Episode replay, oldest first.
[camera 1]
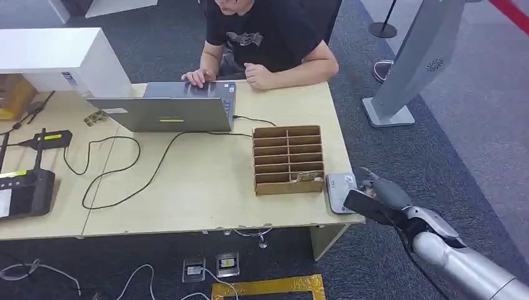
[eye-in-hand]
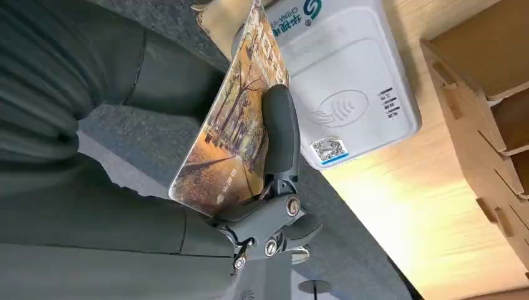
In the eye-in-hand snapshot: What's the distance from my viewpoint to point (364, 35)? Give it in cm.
15.1
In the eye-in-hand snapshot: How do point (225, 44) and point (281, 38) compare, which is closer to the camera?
point (281, 38)
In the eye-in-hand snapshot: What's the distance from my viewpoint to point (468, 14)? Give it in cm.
16.5
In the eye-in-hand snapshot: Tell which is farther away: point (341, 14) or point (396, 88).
point (396, 88)
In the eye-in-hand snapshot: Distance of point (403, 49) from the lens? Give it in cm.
18.3
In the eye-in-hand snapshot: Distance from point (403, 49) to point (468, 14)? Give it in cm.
3.8
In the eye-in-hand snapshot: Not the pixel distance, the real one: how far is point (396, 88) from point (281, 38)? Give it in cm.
8.1
